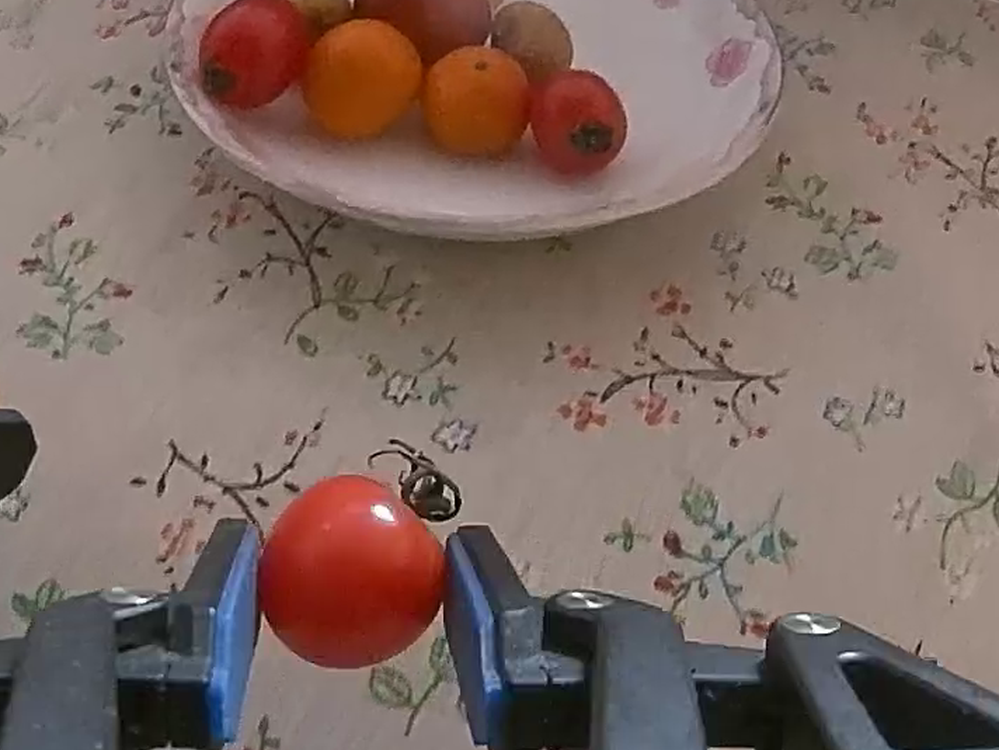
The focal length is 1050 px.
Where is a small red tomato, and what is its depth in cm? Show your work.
Location: (352, 589)
Opposite edges: (337, 669), (370, 476)
Apparent size = sqrt((370 - 337)^2 + (669 - 476)^2) = 196 px
Physical size: about 2.7 cm
Depth = focal length * physical size / apparent size = 1050 * 2.7 / 196 = 14.5 cm
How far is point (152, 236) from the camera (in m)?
0.288
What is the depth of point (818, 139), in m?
0.308
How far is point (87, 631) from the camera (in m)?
0.090
